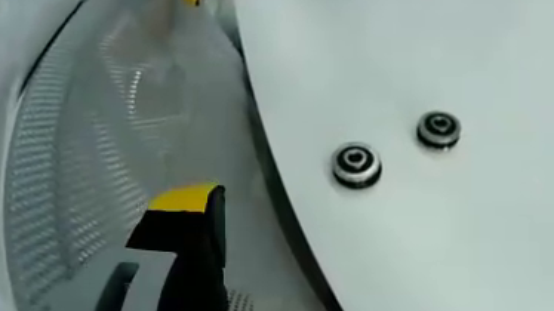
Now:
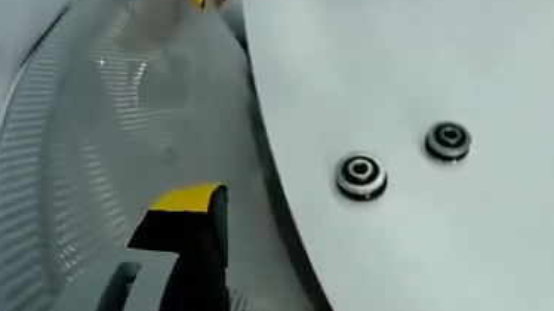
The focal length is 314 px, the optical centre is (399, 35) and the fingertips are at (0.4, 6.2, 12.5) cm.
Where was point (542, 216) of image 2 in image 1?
[536, 204]
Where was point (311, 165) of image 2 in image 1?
[309, 157]
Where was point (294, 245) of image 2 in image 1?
[294, 234]
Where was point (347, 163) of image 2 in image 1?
[342, 153]
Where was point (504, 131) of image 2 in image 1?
[494, 122]
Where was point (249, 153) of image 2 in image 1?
[247, 152]
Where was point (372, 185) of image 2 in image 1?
[367, 173]
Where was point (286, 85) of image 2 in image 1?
[281, 83]
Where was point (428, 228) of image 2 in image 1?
[423, 214]
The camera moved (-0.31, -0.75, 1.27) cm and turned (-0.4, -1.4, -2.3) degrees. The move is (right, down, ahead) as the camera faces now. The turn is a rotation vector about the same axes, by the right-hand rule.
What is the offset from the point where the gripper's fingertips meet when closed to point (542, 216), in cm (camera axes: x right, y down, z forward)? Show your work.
In image 1: (536, 204)
Lens distortion: too large to triangulate
Depth by eye ~ 22.1 cm
Right of the camera ~ 12.6 cm
Down from the camera ~ 15.9 cm
Offset = (right, down, depth) - fingertips = (12.6, 15.9, 22.1) - (0.4, 6.2, 12.5) = (12.2, 9.7, 9.6) cm
Would the fingertips close on that exact spot? no
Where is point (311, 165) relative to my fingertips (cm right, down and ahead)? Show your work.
In image 1: (309, 157)
Lens distortion: large, but it mostly cancels out here
With the camera's turn undone = (309, 157) rotated by (0.4, 1.4, 2.3) degrees = (313, 150)
Parallax in y = 150 - 165 = -15 px
Pixels from centre = 150 - 35 = 115 px
Depth = (focal length * move down - pixels from centre * move ahead) / parallax = (314 * (-0.75) - 115 * 1.27) / (-15) = (-235.5 - 146.05) / (-15) = -381.55 / (-15) = 25.4 cm
Right of the camera ~ -7.8 cm
Down from the camera ~ 11.5 cm
Offset = (right, down, depth) - fingertips = (-7.8, 11.5, 25.4) - (0.4, 6.2, 12.5) = (-8.2, 5.3, 12.9) cm
Would the fingertips close on that exact spot? no
